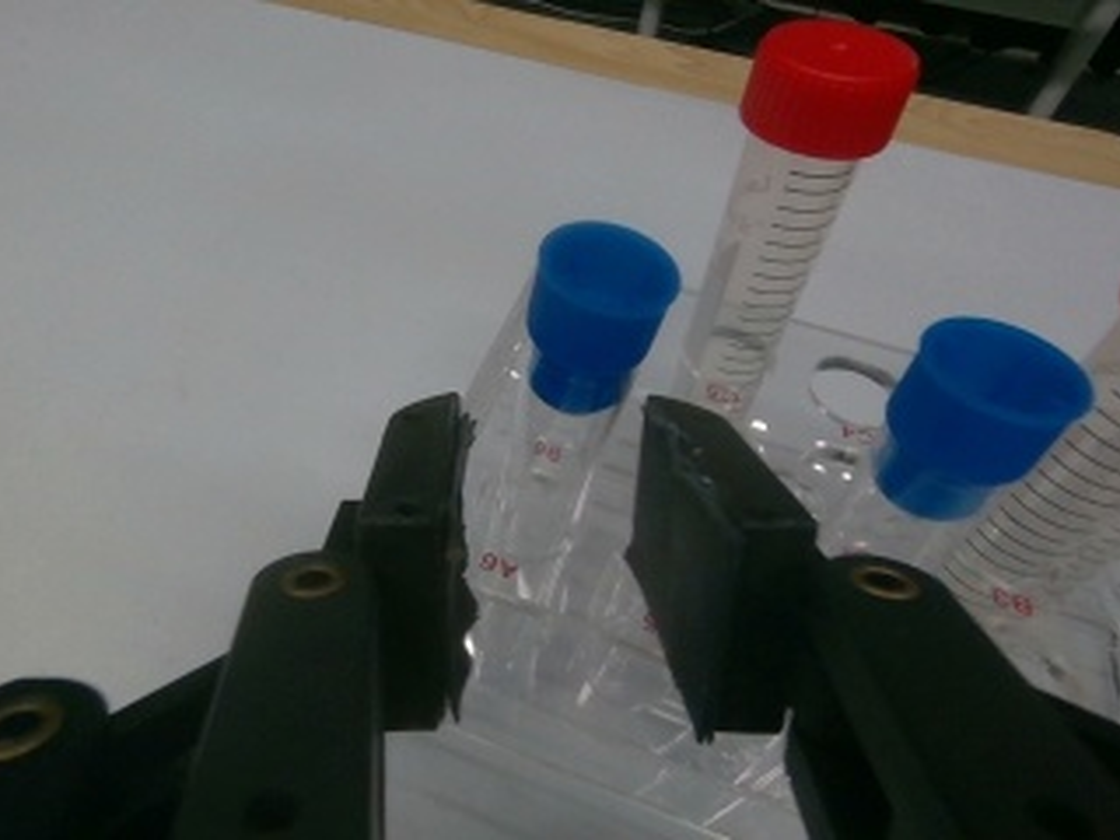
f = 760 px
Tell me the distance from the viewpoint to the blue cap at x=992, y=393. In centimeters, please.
7.8 centimeters.
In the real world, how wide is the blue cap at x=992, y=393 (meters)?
0.016 meters.
